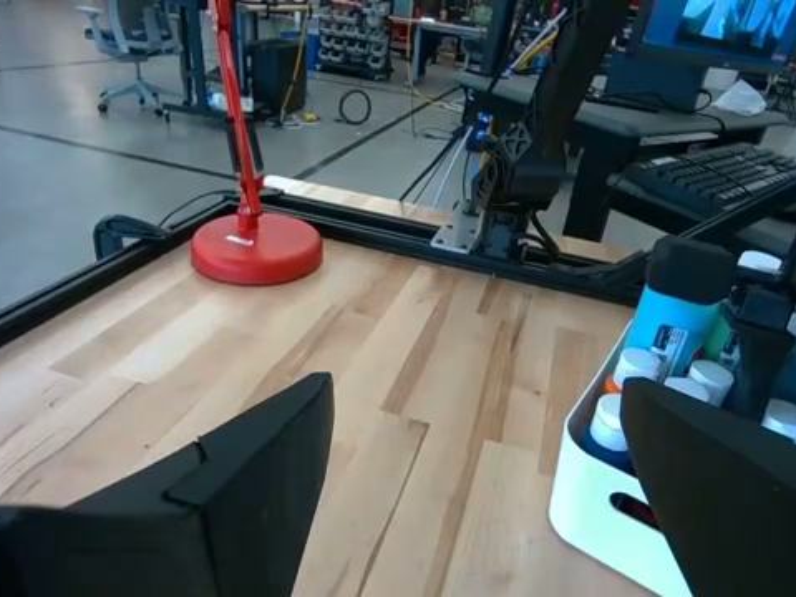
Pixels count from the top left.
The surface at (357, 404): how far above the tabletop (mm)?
0 millimetres

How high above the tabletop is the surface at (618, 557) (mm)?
16 millimetres

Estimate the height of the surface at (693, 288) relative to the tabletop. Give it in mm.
180 millimetres

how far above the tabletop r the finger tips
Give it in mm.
228 millimetres

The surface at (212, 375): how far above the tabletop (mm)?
0 millimetres

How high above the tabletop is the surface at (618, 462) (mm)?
76 millimetres

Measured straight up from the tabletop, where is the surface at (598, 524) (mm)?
35 millimetres

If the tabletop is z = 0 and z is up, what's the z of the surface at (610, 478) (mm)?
74 millimetres

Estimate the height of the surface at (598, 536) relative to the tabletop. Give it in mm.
25 millimetres

